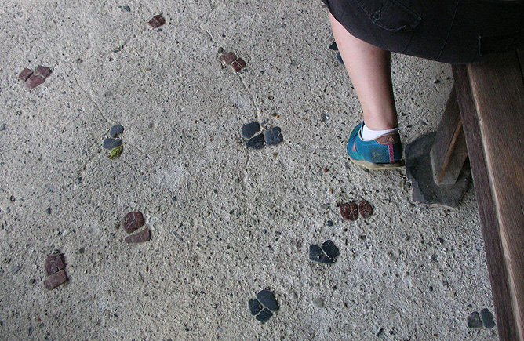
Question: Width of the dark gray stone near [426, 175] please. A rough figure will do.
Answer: Roughly 0.2m.

